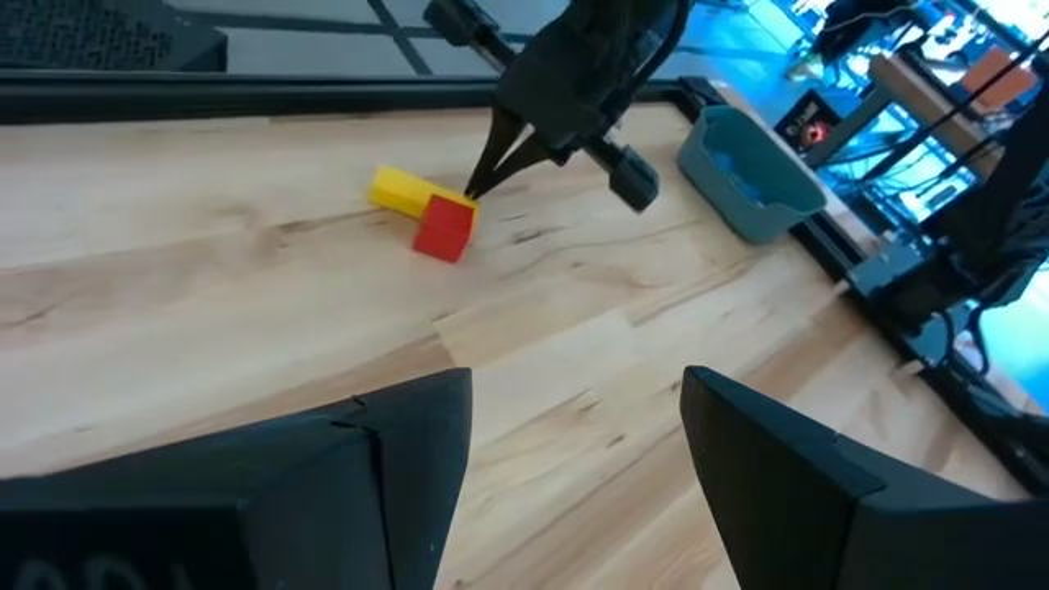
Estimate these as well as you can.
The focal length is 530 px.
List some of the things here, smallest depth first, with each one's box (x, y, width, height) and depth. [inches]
- yellow block: [369, 166, 108, 52]; 14.2 in
- teal plastic bin: [679, 107, 147, 137]; 24.2 in
- black mesh office chair: [0, 0, 226, 72]; 26.4 in

